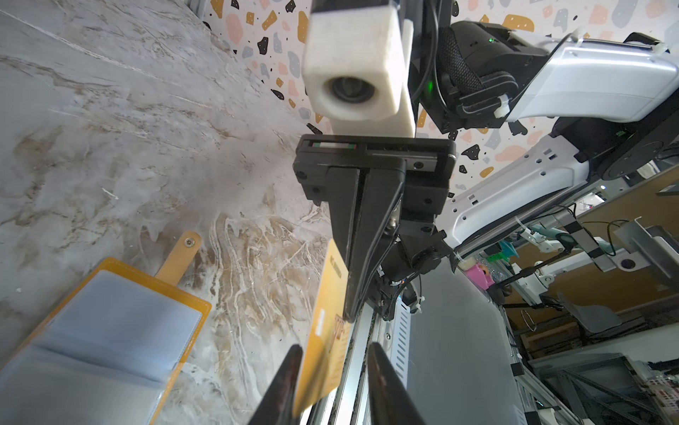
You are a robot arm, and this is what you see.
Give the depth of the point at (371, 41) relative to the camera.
Roughly 0.077 meters.
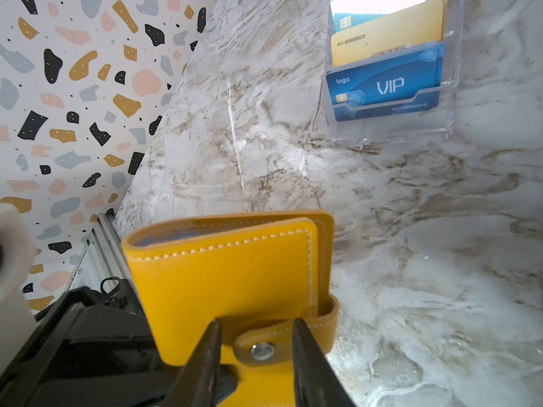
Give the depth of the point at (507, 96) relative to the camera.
Roughly 0.196 meters.
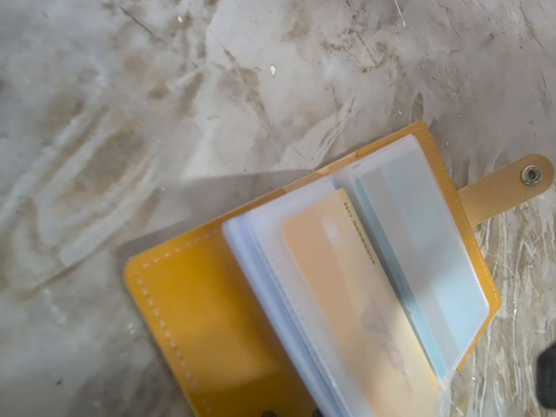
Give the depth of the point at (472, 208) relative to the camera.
Roughly 0.170 meters.
